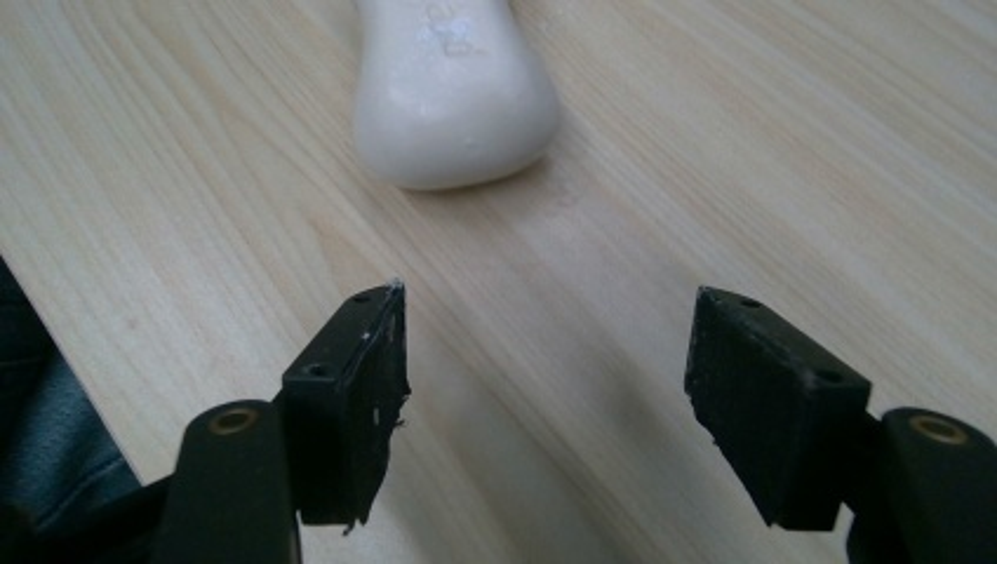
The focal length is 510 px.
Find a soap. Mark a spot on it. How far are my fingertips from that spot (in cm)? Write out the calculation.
Where the fingertips would meet: at (538, 311), depth ~ 11.2 cm
Soap: at (454, 90), depth ~ 11.6 cm
Ahead = object depth - fingertip depth = 11.6 - 11.2 = 0.4 cm
Right of the fingertips ~ -1.8 cm
Down from the fingertips ~ -5.0 cm
Total distance = sqrt(ahead**2 + right**2 + down**2) = sqrt(0.4**2 + (-1.8)**2 + (-5.0)**2) = 5.3 cm
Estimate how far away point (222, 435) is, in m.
0.06
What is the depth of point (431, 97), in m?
0.12
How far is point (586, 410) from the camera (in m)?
0.12
